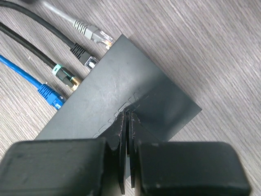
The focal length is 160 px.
[request] How much distance separates the camera from the switch located at x=122, y=86?
[reply] 5.9 inches
[request] The switch located at x=122, y=86 sideways from the fingers: how far?
[reply] left: 0.2 inches
